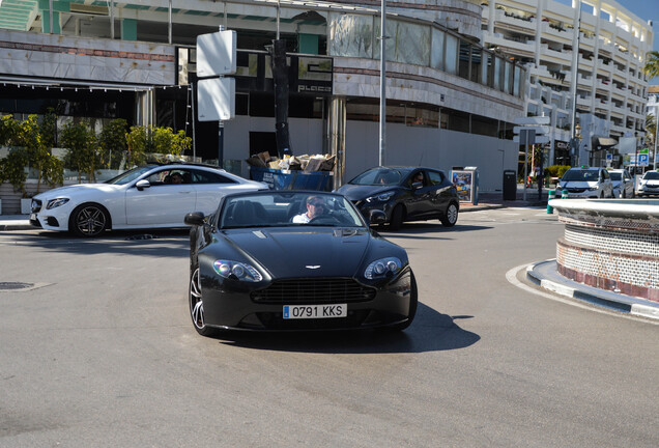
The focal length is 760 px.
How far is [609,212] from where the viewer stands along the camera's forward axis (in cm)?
906

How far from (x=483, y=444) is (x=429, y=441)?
29cm

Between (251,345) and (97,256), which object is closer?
(251,345)

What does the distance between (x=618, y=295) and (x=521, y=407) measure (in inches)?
185

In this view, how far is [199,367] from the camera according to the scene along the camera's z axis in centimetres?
568

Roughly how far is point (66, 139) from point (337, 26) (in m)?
15.6

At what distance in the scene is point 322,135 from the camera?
3434cm

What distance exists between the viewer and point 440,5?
42.0m

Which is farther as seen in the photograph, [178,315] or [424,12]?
[424,12]

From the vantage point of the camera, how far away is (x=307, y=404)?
189 inches

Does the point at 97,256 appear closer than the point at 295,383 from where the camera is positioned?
No

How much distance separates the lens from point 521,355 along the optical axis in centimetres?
628

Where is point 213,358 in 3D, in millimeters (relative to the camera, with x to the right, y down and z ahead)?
(-911, 1058, 5969)

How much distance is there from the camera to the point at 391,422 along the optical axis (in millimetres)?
4473

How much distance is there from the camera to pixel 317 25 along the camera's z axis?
33156 mm

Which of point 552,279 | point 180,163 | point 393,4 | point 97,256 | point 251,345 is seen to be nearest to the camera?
point 251,345

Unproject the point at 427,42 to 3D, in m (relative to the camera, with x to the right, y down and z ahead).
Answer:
(4.60, -8.54, 35.56)

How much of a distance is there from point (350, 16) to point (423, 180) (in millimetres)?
16058

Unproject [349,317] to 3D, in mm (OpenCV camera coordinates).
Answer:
(166, 772, 6230)

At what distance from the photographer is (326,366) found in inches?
227

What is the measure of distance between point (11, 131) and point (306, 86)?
1486 cm

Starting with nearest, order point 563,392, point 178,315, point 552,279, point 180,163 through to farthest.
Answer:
point 563,392 < point 178,315 < point 552,279 < point 180,163

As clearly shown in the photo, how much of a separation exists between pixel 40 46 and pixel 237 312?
999 inches
